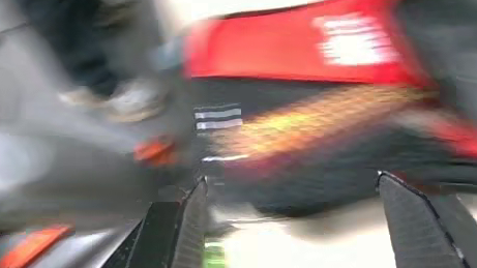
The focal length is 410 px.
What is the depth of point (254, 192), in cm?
18.1
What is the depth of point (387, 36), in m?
0.210
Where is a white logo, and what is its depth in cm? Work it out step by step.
Pixel: (355, 42)
Edges: (318, 44), (387, 36)
Apparent size = sqrt((387 - 318)^2 + (44 - 36)^2) = 69 px
Actual size: about 3.6 cm
Depth = focal length * actual size / apparent size = 410 * 3.6 / 69 = 21.4 cm
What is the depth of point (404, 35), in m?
0.209
